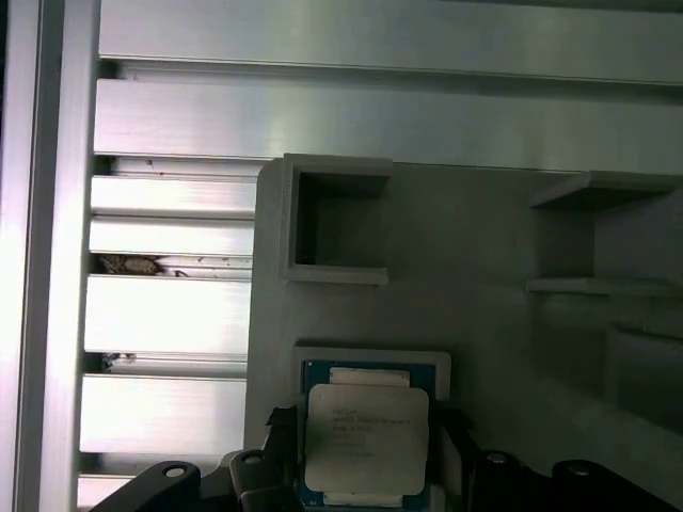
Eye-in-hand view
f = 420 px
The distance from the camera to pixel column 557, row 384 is 16.6 centimeters.
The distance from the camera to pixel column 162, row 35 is 17.1 centimeters.
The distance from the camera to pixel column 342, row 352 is 15.3 centimeters.
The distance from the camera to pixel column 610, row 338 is 16.6 centimeters.
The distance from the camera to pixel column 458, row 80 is 17.5 centimeters.
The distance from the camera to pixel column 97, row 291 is 16.8 centimeters.
